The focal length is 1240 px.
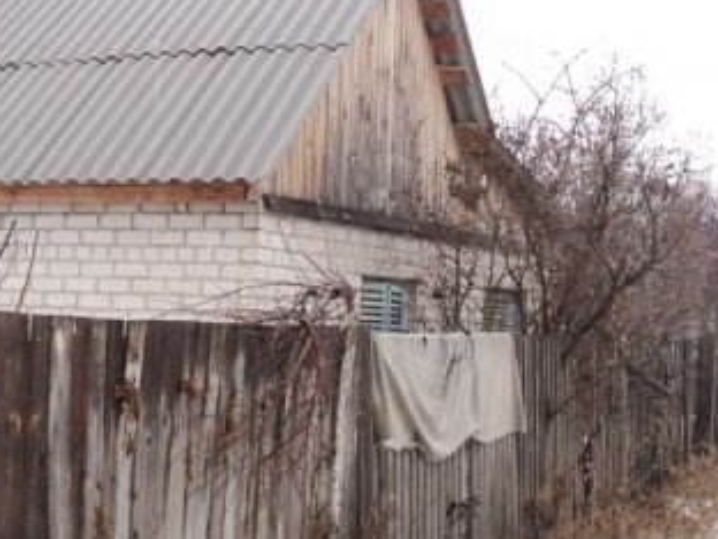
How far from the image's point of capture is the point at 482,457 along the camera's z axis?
30.6 ft

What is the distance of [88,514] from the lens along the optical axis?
5.47 meters

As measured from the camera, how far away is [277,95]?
11.0m

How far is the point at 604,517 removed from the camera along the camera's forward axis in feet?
36.1

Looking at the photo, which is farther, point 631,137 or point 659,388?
point 659,388

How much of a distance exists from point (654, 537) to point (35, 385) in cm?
741

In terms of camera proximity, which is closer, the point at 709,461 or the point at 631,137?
the point at 631,137

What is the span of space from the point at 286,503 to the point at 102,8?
832cm

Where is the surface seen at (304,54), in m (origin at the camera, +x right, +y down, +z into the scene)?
(-0.51, -2.03, 11.61)

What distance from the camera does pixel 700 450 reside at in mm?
16237

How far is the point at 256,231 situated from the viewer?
10.2 m

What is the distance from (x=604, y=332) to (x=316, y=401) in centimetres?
550

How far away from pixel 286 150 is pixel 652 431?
6222 millimetres

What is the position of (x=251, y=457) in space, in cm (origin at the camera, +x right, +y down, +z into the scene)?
(-58, 101, 666)

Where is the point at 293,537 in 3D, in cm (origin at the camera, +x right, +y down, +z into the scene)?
(-37, 151, 699)

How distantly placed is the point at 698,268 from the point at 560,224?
12.4 feet

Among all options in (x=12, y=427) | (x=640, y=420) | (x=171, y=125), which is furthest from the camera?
(x=640, y=420)

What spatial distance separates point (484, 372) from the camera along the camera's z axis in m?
9.28

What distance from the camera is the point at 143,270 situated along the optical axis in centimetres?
1056

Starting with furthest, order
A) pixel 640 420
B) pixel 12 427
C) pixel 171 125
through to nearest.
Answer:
1. pixel 640 420
2. pixel 171 125
3. pixel 12 427

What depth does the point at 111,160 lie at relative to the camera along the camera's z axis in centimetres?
1070

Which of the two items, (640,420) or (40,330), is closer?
(40,330)

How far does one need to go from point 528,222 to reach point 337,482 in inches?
190
